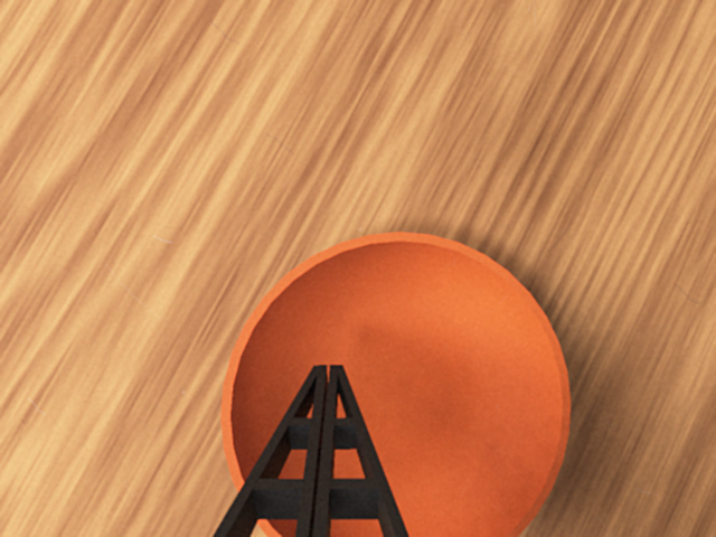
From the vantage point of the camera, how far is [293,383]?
0.17 meters

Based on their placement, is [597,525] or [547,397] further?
[597,525]

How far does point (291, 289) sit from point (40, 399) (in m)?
0.10

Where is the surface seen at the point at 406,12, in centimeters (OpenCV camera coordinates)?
(2.0, -10.5, 18.1)

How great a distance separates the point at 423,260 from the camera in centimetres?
16.0

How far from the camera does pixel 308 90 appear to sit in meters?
0.18

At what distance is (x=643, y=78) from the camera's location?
0.19 m

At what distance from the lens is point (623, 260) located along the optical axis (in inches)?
7.35

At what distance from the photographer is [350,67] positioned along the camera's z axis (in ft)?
0.58

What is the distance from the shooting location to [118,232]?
0.548 feet

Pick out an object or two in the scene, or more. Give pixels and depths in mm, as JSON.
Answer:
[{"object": "bowl", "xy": [415, 379], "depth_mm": 172}]

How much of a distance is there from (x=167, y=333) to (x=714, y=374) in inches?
8.90

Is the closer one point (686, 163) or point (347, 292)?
point (347, 292)

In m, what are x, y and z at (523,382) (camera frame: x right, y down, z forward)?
(0.062, 0.042, 0.166)

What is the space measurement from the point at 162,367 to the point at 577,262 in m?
0.17

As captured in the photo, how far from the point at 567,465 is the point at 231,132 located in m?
0.19

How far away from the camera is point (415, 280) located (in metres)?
0.17
